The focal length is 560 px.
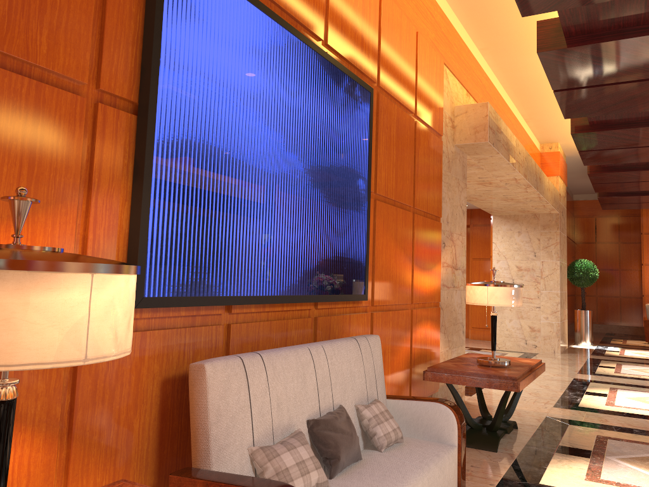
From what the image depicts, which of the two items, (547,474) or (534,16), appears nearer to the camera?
(547,474)

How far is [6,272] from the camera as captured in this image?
0.87 meters

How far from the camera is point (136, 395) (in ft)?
6.80

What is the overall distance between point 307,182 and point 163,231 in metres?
1.10

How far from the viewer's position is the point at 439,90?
17.7 ft

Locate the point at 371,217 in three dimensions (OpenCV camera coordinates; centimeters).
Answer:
(33, -3, 395)

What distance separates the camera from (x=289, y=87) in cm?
294

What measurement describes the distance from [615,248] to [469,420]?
47.1ft

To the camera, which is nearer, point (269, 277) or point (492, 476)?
point (269, 277)

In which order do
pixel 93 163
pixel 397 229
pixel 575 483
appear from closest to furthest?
pixel 93 163, pixel 575 483, pixel 397 229

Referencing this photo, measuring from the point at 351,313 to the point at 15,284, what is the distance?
2.94 meters

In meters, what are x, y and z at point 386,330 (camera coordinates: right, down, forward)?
(0.46, 0.81, 4.15)

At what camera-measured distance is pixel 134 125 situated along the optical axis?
6.85 feet

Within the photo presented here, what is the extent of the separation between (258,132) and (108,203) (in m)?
0.92

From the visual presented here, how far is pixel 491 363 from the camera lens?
450 cm

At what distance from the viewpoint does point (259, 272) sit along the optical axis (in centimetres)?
267

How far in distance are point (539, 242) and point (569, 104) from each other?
5.57 metres

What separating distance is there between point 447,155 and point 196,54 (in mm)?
3879

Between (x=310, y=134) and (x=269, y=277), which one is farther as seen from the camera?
(x=310, y=134)

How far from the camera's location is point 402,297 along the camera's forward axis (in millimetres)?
4437

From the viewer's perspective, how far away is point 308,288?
3069mm

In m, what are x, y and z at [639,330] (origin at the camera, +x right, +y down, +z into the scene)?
(9.11, 3.17, 16.26)

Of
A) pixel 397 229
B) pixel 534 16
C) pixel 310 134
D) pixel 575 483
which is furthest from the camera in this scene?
pixel 534 16
